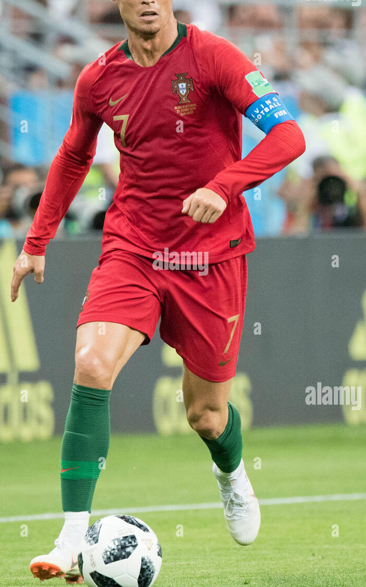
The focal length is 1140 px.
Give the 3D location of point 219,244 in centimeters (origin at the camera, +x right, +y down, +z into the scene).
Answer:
(17, -23, 529)

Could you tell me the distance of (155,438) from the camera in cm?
980

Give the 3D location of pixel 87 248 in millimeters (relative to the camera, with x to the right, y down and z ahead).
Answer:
(-815, -382, 9793)

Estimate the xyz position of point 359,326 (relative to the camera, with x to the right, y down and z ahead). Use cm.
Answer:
(161, 30, 1043)

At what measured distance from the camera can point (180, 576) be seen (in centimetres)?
512

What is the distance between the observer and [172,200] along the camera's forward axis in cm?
520

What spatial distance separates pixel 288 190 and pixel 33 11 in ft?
10.7

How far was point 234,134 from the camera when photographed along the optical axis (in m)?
5.28

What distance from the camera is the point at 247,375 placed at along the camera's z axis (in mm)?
10123

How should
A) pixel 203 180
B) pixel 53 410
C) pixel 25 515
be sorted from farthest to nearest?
pixel 53 410, pixel 25 515, pixel 203 180

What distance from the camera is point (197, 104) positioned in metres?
5.07

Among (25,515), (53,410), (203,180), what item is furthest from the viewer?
(53,410)

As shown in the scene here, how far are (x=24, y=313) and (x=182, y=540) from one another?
388cm

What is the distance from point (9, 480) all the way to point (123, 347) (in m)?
3.69

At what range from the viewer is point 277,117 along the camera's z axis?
4.85 metres

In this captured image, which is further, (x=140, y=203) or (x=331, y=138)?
(x=331, y=138)

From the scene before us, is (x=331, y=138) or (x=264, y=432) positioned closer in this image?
(x=264, y=432)

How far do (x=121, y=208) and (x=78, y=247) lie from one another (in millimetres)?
4466

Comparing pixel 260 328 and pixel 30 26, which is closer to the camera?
pixel 260 328

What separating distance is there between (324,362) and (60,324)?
241cm

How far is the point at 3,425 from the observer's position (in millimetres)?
9332

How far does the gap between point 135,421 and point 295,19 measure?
5742 mm

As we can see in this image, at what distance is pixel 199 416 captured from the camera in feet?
18.1
